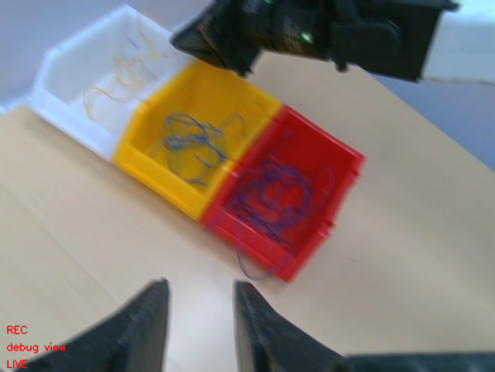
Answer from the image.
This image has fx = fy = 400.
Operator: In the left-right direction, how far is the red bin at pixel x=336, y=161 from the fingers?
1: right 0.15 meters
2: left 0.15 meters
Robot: 1
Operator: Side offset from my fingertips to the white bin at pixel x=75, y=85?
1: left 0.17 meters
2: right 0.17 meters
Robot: 1
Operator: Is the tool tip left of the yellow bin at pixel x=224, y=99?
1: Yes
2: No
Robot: 1
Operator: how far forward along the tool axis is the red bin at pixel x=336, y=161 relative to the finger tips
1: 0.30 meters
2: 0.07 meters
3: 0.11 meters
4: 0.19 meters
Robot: 1
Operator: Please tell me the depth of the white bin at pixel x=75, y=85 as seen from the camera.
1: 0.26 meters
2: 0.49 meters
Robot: 2
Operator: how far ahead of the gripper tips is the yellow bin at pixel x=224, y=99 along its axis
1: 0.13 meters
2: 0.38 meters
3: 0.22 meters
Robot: 2
